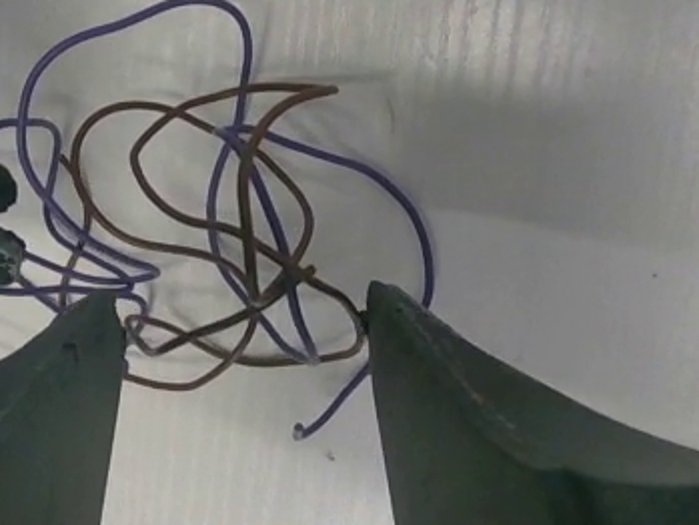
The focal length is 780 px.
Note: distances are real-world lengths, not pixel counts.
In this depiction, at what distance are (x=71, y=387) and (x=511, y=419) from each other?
5.8 centimetres

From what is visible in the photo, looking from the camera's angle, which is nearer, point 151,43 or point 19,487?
point 19,487

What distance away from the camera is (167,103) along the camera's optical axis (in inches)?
7.28

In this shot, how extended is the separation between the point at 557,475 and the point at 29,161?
175 millimetres

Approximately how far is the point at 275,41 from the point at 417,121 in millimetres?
37

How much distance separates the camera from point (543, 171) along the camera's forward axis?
0.17 metres

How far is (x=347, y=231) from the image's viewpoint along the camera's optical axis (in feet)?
0.59

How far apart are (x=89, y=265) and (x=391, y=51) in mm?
99

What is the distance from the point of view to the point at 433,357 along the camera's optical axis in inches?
4.22

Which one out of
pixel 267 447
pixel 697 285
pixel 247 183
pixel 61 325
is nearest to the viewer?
pixel 61 325

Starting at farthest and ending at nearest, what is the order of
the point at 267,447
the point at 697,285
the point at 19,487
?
the point at 267,447, the point at 697,285, the point at 19,487

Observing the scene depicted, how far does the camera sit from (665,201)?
16.1 centimetres

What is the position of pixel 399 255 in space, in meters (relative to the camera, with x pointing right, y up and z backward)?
(0.011, 0.002, -0.179)

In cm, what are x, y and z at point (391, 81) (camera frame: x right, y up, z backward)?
(0.9, 3.9, -16.8)

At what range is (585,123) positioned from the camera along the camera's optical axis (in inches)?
6.30

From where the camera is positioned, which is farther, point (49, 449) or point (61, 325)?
point (61, 325)

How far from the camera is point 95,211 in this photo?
0.20m

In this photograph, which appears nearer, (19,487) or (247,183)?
(19,487)

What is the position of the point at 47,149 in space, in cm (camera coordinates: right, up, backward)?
(-8.0, 3.0, -19.8)

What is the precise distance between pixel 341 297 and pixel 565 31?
0.248ft

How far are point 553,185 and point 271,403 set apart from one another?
8.8 cm

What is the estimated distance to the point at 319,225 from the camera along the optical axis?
0.598ft

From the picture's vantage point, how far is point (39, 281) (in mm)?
212
